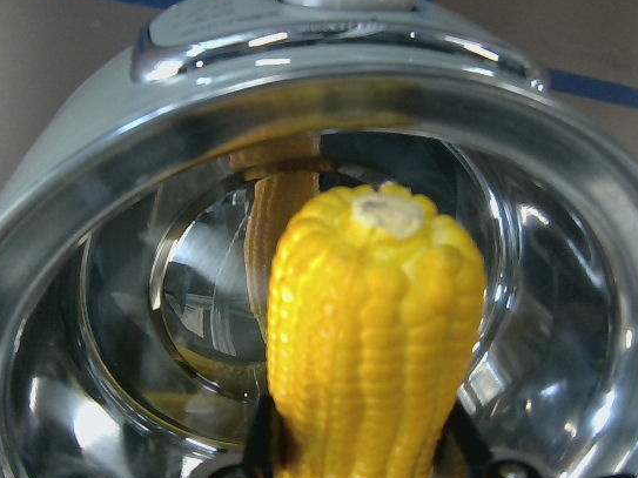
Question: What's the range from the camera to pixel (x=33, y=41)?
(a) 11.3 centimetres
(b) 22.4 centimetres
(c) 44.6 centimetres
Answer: (b)

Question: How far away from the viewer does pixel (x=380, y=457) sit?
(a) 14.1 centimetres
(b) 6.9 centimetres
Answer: (a)

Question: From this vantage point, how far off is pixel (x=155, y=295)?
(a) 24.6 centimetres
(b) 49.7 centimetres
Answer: (a)

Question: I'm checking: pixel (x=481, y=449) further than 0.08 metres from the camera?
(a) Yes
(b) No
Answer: (a)

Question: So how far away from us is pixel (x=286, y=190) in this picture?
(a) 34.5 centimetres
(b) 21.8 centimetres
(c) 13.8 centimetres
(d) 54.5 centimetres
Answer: (b)

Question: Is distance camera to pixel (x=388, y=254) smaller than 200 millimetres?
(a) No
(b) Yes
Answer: (b)

